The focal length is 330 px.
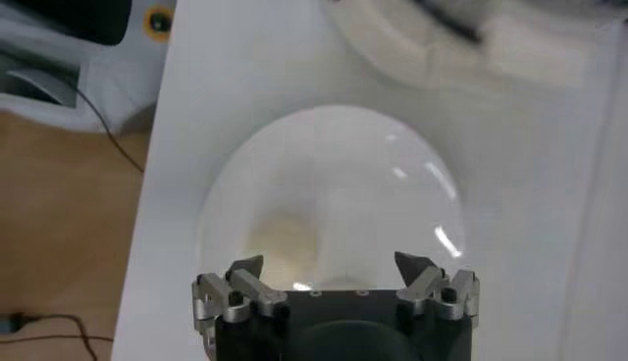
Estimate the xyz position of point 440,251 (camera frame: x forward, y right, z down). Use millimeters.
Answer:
(403, 152, 83)

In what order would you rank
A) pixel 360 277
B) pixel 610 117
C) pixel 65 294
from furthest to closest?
pixel 65 294
pixel 610 117
pixel 360 277

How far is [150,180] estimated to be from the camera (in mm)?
350

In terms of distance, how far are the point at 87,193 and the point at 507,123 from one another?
3.880ft

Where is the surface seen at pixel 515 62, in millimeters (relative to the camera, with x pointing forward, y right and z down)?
(209, 128, -79)

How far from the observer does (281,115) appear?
0.37 m

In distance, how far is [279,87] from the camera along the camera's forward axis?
371 millimetres

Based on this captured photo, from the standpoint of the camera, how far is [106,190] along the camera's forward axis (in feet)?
3.48

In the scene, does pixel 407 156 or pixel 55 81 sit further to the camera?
pixel 55 81

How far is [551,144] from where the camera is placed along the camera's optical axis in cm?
44.0

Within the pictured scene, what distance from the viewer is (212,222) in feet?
1.13

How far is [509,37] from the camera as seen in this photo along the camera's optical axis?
203mm

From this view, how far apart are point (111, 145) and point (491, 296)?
3.701 feet

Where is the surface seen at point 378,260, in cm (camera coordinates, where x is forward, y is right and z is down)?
(39.7, 7.4, 9.3)

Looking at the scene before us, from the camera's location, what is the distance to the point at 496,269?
0.43 metres

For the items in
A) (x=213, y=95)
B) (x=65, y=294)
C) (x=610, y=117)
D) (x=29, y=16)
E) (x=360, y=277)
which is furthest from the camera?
(x=65, y=294)

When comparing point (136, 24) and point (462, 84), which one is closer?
point (462, 84)

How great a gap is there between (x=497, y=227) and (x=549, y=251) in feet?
0.30

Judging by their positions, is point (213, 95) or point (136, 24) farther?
point (136, 24)

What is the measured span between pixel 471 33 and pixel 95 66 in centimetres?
87.8

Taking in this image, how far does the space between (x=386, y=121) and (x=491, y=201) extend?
18.7cm

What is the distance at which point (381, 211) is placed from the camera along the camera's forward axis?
0.40 metres

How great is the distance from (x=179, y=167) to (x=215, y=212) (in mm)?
65
